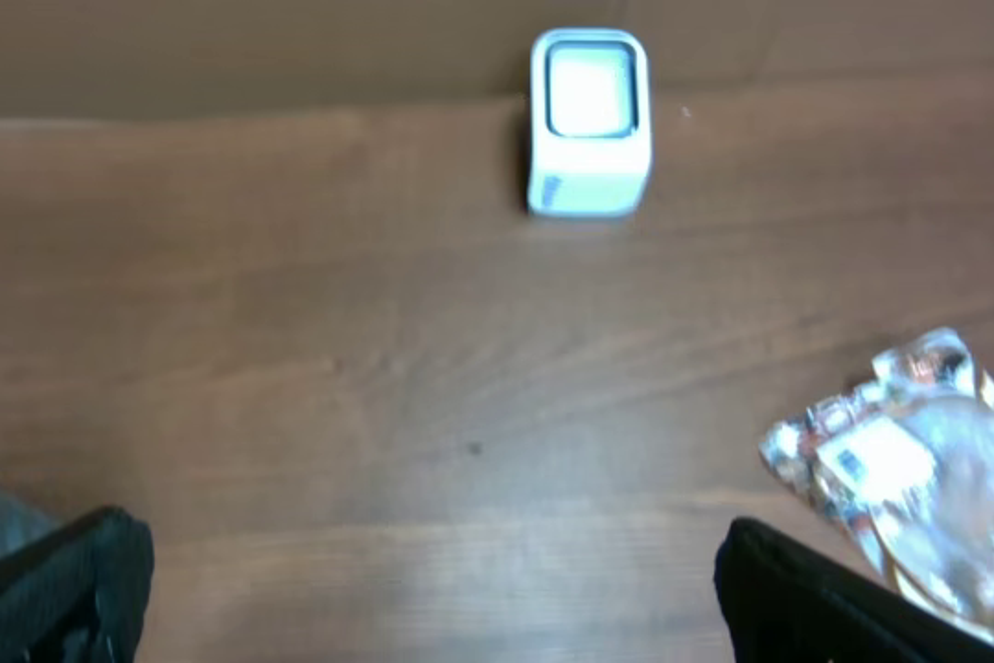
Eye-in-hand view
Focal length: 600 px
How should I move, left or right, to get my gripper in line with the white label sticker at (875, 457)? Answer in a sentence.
To line up with the white label sticker at (875, 457), the gripper must shift right.
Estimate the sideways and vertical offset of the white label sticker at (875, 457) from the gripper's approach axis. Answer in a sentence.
To center the white label sticker at (875, 457) on the tool axis, the gripper moves 28.5 centimetres to the right and 16.6 centimetres down.
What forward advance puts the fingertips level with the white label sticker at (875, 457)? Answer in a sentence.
The approach depth from the fingertips to the white label sticker at (875, 457) is about 23.5 centimetres.
